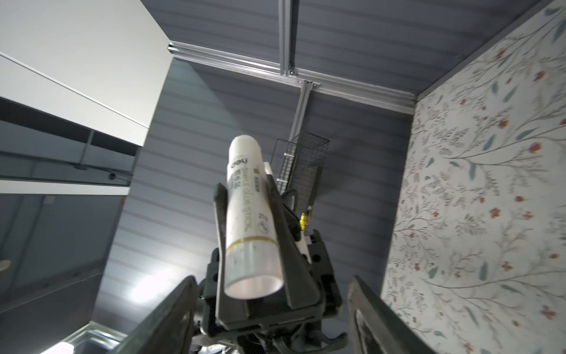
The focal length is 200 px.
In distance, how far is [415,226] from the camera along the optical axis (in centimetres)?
51.4

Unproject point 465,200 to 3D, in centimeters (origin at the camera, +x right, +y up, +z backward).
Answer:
(38.0, -5.2, -39.0)

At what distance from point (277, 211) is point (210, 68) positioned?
84.1 centimetres

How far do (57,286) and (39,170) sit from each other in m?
1.370

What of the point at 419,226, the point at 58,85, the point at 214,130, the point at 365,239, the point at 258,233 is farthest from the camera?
the point at 58,85

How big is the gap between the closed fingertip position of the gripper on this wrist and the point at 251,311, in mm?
45

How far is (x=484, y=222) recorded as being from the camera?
1.127 feet

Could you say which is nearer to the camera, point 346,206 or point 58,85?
point 346,206

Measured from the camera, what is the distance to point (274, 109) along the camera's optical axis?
2.487 ft

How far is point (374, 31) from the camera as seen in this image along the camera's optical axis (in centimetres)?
50.8

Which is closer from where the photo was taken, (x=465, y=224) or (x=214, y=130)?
(x=465, y=224)

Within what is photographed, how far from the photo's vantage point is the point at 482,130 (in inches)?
15.32

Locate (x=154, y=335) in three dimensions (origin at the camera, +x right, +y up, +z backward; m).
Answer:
(-0.037, -0.048, -0.063)

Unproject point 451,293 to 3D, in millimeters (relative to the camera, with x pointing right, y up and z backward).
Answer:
(336, -212, -372)

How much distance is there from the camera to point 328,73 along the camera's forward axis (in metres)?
0.713

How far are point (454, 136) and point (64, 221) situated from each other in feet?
10.869

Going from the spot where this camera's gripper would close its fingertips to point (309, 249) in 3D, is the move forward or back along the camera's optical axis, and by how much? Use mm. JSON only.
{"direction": "forward", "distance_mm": 75}

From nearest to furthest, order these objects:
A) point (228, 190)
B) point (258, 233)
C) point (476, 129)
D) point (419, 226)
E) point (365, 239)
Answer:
1. point (258, 233)
2. point (228, 190)
3. point (476, 129)
4. point (419, 226)
5. point (365, 239)

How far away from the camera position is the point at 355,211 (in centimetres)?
69.6

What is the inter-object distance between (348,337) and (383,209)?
727 mm

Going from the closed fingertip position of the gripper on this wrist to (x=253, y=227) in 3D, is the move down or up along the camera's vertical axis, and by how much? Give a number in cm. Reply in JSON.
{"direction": "up", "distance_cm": 2.7}

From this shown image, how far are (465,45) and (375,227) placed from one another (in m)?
0.520

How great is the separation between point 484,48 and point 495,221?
0.370 metres

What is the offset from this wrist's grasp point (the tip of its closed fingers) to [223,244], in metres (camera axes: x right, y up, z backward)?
(-0.026, 0.014, -0.014)

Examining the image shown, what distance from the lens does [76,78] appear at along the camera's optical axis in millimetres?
1421

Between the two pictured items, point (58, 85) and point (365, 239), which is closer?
point (365, 239)

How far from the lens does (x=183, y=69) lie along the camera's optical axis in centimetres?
80.3
